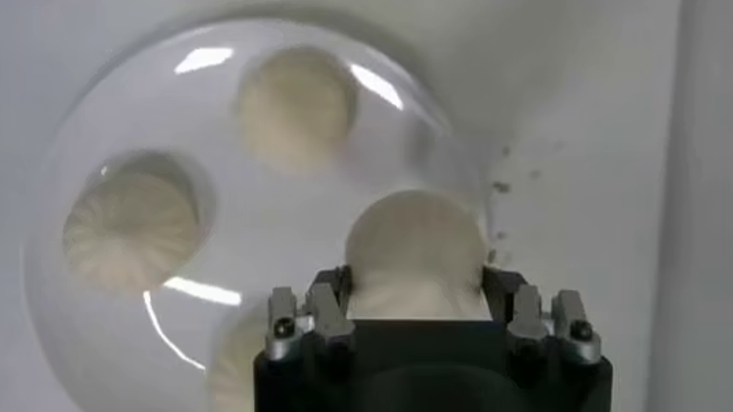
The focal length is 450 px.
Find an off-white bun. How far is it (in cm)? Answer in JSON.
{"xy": [131, 233], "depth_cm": 28.4}
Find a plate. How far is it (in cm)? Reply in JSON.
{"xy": [127, 345], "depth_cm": 32.2}
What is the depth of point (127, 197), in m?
0.295
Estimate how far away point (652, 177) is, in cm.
40.3
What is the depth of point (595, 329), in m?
0.390
